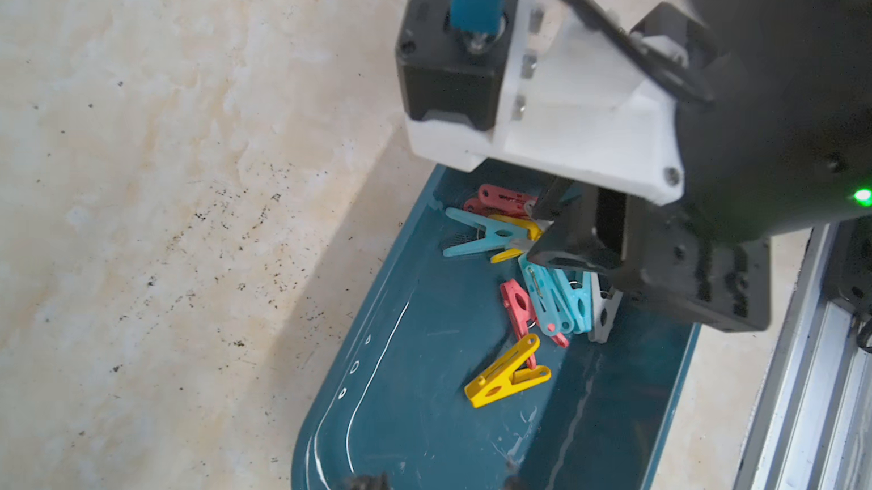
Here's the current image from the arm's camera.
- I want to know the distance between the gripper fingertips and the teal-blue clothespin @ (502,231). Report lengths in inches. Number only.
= 7.2
